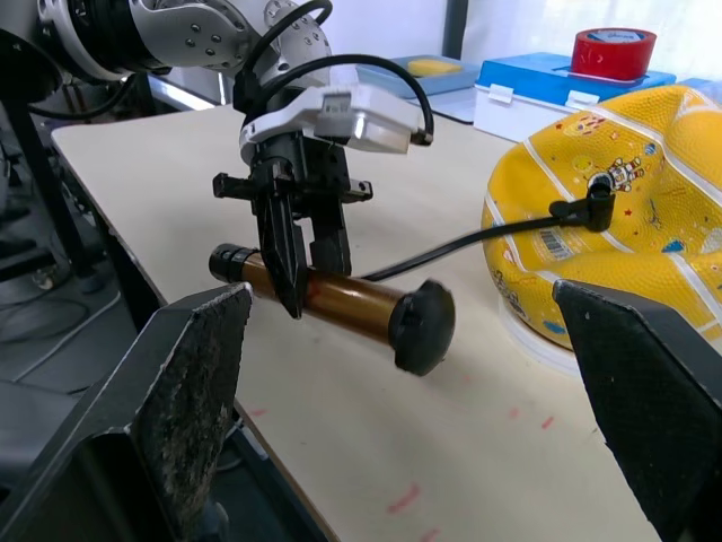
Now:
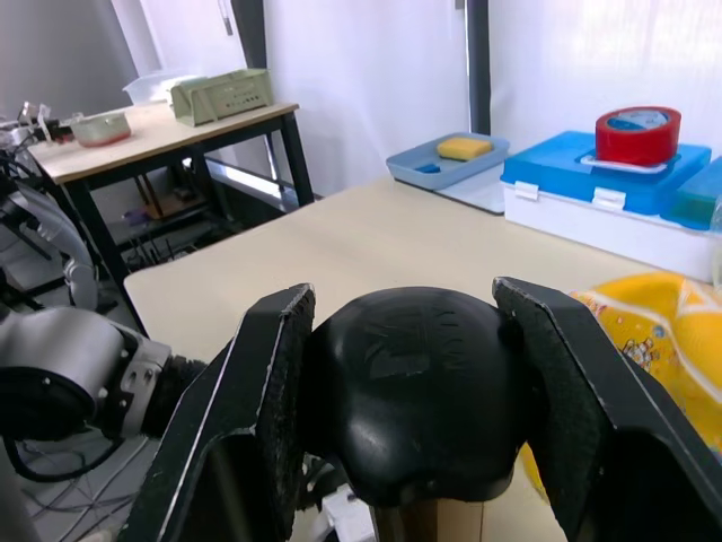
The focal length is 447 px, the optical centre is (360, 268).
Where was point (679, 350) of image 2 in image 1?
[667, 154]
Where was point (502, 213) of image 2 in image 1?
[471, 122]
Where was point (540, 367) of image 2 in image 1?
on the gripper
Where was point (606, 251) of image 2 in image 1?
hidden
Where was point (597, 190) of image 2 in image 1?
[571, 93]
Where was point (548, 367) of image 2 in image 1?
on the gripper
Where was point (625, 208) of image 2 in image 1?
hidden
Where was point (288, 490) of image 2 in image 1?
on the gripper
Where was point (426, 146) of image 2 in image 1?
[398, 60]
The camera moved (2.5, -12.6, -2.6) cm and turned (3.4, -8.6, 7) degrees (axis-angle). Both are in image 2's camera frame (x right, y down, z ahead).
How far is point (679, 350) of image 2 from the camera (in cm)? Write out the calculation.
In image 1: (667, 154)
Lens distortion: small
Corrected for the turn = (667, 154) rotated by (-3.4, 8.6, -7) degrees = (754, 125)
Shift in y = 125 - 350 = -225 px
Pixels from centre = 125 - 268 = -143 px
Depth = (focal length * move down - pixels from centre * move ahead) / shift = (447 * (-12.6) - (-143) * (-2.6)) / (-225) = (-5632.2 - 371.8) / (-225) = -6004 / (-225) = 26.7 cm
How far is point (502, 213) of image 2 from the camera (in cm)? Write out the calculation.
In image 1: (471, 122)
Lens distortion: small
Corrected for the turn = (471, 122) rotated by (-3.4, 8.6, -7) degrees = (525, 128)
Shift in y = 128 - 213 = -85 px
Pixels from centre = 128 - 268 = -140 px
Depth = (focal length * move down - pixels from centre * move ahead) / shift = (447 * (-12.6) - (-140) * (-2.6)) / (-85) = (-5632.2 - 364) / (-85) = -5996.2 / (-85) = 70.5 cm
